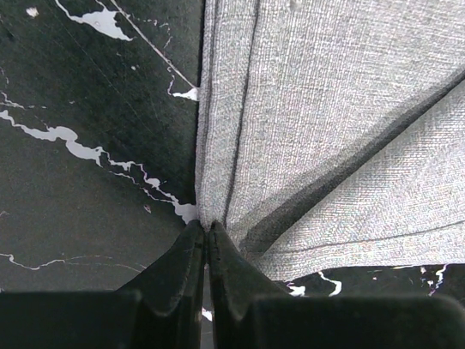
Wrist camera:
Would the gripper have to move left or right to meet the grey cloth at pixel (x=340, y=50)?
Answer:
right
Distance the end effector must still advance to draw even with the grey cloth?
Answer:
2.6cm
